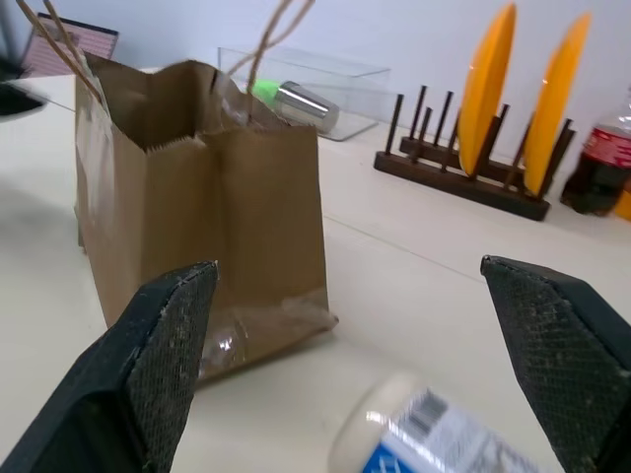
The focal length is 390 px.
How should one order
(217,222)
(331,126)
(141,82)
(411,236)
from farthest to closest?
1. (331,126)
2. (411,236)
3. (141,82)
4. (217,222)

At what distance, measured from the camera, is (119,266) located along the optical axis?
0.18 metres

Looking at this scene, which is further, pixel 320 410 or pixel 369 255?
pixel 369 255

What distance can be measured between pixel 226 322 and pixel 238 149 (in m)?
0.09

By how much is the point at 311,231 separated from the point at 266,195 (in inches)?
1.31

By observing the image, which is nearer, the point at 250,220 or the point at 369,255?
the point at 250,220

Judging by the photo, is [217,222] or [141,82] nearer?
[217,222]

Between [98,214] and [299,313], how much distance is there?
4.85 inches

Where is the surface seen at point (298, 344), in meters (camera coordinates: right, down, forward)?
(-0.007, 0.062, 0.226)

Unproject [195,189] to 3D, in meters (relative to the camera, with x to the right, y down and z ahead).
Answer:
(-0.048, -0.020, 0.165)

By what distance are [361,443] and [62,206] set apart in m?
0.30

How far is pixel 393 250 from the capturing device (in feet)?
1.09

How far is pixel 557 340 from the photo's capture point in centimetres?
7.2

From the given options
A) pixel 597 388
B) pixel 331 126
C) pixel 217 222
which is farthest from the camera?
pixel 331 126

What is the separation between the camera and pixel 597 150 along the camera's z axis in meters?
0.43

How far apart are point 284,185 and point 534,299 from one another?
0.12 m

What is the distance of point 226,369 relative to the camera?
0.20 m

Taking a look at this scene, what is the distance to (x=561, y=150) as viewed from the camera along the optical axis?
414 millimetres

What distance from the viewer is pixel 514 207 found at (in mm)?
427

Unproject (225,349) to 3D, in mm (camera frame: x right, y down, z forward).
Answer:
(-43, 57, 197)

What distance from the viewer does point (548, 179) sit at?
42.1cm

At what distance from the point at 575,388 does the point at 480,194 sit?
1.337ft

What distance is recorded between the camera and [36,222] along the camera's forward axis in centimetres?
30.1
